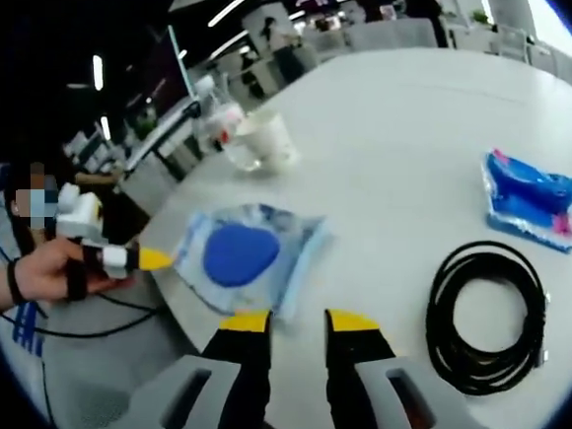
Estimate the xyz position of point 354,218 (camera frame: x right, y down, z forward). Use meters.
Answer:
(0.066, 0.004, 0.196)

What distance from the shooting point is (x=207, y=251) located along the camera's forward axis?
0.248 metres

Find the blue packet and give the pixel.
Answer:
[529, 197]

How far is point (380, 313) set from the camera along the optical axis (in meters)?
0.130

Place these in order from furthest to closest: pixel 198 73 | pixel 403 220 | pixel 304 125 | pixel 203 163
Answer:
pixel 198 73 > pixel 203 163 > pixel 304 125 > pixel 403 220

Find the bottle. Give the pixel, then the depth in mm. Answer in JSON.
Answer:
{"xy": [225, 128], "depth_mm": 286}

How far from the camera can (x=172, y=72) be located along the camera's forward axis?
410 millimetres

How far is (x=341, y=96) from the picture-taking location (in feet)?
1.368

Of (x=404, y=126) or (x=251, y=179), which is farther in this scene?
(x=251, y=179)

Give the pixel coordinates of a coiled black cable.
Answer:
(489,316)

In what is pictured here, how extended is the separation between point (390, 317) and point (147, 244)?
45.3cm

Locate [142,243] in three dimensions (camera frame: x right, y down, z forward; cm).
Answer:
(-33.1, 6.5, 39.8)

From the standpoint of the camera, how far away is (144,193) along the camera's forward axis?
1.423 metres

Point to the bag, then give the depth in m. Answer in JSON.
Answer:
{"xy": [248, 256], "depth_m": 0.213}

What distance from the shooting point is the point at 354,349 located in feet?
0.213

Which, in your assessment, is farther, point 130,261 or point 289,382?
point 130,261

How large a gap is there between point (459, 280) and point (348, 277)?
0.299ft

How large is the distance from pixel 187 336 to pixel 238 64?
15.521ft

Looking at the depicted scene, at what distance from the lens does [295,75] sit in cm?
285.2

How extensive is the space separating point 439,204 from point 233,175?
328mm

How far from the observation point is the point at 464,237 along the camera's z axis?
127 millimetres
